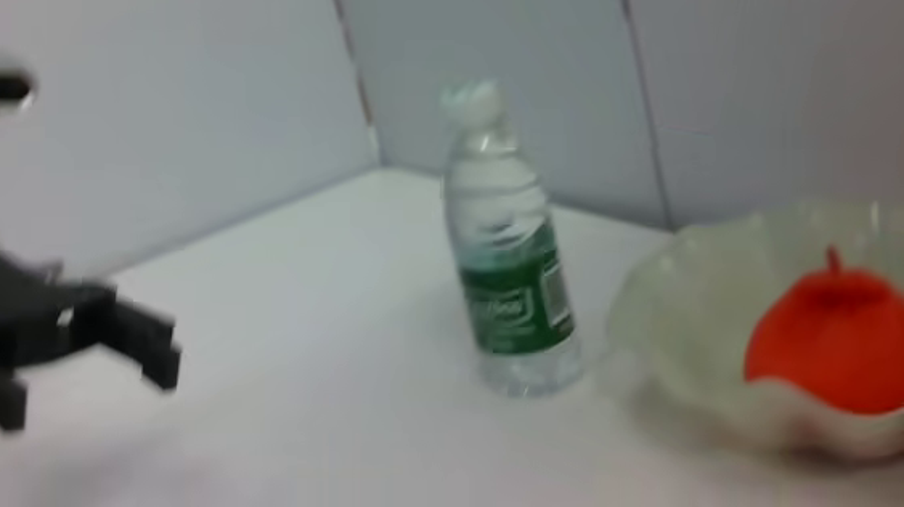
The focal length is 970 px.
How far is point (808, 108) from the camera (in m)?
0.606
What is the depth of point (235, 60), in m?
0.985
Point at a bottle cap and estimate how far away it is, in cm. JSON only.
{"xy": [474, 105], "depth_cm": 50.6}
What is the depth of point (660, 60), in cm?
68.9
